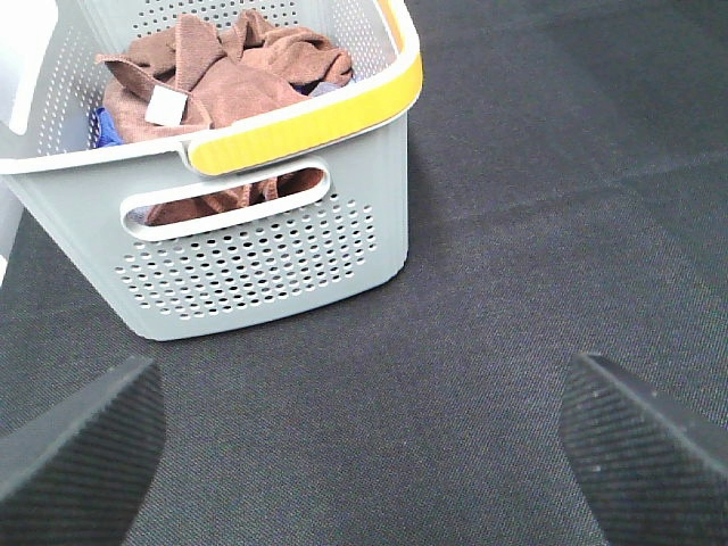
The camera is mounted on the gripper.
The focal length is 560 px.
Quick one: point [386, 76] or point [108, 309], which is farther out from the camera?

point [108, 309]

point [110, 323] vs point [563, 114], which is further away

point [563, 114]

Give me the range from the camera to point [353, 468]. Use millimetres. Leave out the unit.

356

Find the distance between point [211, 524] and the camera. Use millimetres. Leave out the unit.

342

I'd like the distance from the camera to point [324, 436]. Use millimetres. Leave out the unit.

371

